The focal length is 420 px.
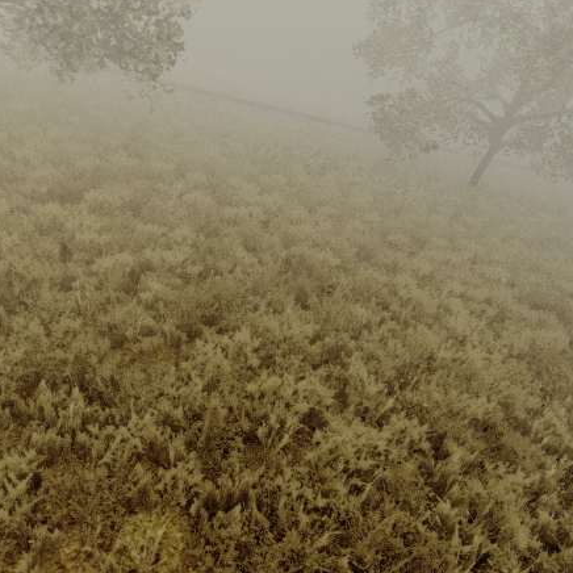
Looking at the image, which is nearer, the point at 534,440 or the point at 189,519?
the point at 189,519

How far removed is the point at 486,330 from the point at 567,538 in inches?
173

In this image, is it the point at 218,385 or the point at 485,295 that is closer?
the point at 218,385

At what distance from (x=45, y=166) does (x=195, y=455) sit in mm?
7807

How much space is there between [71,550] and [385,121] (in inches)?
831

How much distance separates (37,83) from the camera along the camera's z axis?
19.1 m

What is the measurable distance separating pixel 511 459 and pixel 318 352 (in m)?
2.48

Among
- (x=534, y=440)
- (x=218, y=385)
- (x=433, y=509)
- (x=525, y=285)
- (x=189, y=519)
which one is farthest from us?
(x=525, y=285)

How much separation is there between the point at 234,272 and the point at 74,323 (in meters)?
3.05

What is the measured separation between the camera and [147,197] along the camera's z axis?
30.3ft

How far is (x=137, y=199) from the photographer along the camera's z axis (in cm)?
905

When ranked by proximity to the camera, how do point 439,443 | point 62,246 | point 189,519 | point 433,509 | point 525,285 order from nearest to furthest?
1. point 189,519
2. point 433,509
3. point 439,443
4. point 62,246
5. point 525,285

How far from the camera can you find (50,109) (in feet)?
44.5

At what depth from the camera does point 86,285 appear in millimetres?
5346

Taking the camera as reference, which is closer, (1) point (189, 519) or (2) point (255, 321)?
(1) point (189, 519)

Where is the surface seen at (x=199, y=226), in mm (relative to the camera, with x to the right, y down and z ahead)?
(-1801, -1201, 8428)

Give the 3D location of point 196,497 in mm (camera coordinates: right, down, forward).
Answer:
(-798, 1849, 3557)

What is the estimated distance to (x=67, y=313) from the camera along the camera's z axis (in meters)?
4.83

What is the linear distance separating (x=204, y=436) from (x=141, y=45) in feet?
38.5

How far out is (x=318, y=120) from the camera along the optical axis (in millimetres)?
33394

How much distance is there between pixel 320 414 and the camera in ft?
15.5

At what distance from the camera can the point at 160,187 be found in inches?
401
